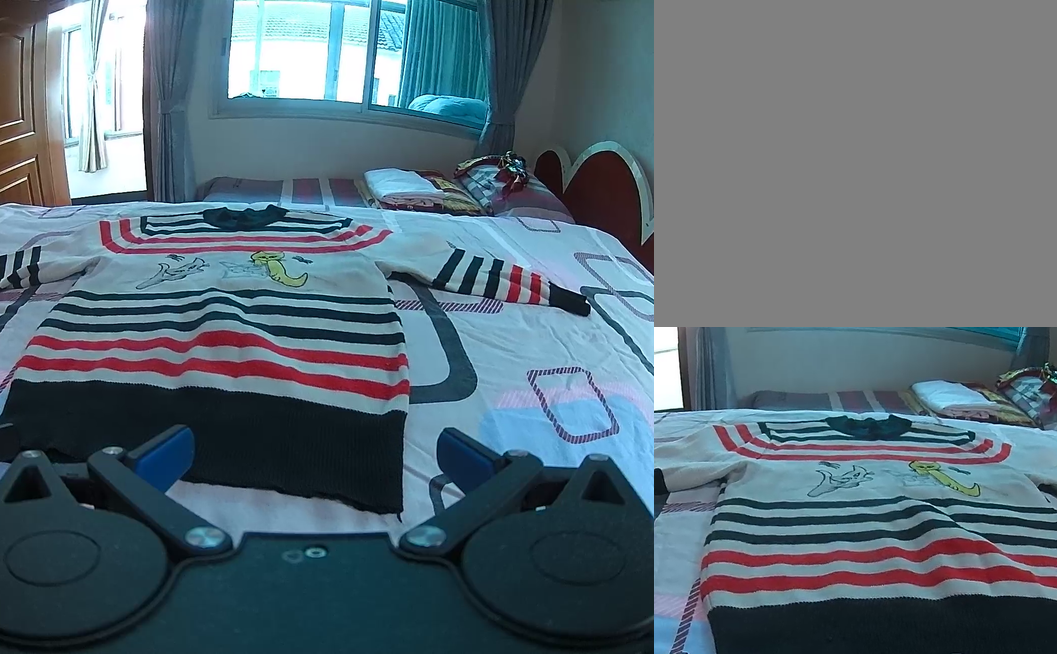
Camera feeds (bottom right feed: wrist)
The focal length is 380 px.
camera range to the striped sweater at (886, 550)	36.5 centimeters
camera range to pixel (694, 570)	32.1 centimeters
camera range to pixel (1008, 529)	41.8 centimeters
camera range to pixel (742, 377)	197.1 centimeters
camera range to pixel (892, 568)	34.0 centimeters
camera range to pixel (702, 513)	40.7 centimeters
